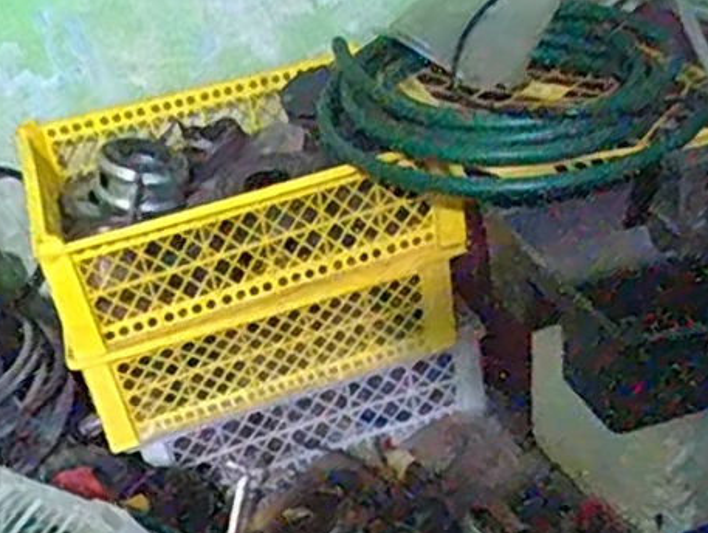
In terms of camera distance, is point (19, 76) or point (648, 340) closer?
point (648, 340)

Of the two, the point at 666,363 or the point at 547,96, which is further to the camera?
the point at 547,96

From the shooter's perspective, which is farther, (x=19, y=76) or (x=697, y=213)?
(x=19, y=76)

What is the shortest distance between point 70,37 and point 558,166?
1.938 feet

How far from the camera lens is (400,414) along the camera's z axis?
1152mm

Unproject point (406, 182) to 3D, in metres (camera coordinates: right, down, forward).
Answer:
(0.054, -0.086, 0.962)

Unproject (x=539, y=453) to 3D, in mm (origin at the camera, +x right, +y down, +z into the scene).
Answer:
(217, 218, 1076)

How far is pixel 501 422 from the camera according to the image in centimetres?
111.7

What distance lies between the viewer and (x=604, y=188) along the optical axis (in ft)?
2.86

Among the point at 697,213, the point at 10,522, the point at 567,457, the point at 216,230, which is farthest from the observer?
the point at 567,457

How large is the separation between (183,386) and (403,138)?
0.36 m

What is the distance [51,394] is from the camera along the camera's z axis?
41.86 inches

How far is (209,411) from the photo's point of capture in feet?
3.46

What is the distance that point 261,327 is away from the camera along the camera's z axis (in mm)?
1010

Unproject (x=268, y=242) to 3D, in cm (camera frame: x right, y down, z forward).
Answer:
(-8.7, -2.4, 96.0)

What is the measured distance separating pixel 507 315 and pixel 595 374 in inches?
4.57

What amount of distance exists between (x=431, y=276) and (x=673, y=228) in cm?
28.0

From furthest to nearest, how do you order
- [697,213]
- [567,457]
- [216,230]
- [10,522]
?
[567,457]
[216,230]
[697,213]
[10,522]

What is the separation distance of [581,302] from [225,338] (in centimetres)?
37.8

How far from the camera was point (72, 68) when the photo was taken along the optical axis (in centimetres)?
111.7

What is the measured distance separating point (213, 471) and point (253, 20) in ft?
1.78

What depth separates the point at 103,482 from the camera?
106.8 centimetres

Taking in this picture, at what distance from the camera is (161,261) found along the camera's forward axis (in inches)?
36.30
